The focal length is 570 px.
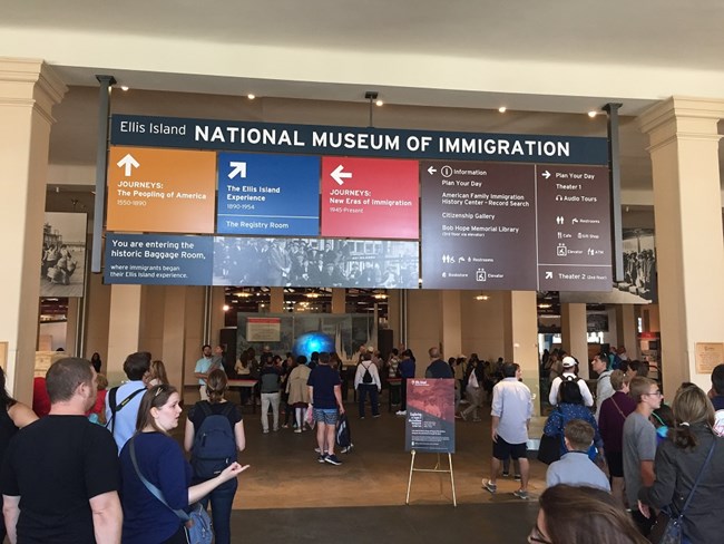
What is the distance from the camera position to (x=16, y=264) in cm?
391

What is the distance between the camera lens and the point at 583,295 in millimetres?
12109

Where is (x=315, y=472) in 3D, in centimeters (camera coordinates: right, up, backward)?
(-56, -244, -691)

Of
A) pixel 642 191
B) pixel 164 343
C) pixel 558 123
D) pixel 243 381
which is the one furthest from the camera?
pixel 164 343

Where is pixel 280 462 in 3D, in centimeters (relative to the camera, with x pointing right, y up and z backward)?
(-108, -250, -747)

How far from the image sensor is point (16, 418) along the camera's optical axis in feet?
8.54

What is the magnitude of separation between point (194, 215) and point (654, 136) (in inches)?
153

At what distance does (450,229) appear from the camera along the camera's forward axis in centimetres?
438

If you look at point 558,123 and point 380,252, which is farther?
point 558,123

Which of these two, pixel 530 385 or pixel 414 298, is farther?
pixel 414 298

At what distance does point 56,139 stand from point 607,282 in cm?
667

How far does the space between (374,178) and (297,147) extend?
0.63 m

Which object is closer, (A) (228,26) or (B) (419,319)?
(A) (228,26)

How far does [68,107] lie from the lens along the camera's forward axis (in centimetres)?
608

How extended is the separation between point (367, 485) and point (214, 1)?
4.96 meters

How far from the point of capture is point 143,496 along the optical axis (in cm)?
230

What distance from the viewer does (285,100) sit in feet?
19.3

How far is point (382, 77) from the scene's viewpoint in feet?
14.4

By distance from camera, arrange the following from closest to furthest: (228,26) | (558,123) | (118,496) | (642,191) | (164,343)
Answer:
1. (118,496)
2. (228,26)
3. (558,123)
4. (642,191)
5. (164,343)

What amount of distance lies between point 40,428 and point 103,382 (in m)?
3.14

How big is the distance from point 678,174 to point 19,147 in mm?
5018

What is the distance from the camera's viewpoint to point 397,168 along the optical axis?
14.4 ft

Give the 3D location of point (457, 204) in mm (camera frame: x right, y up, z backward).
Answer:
(744, 526, -4422)
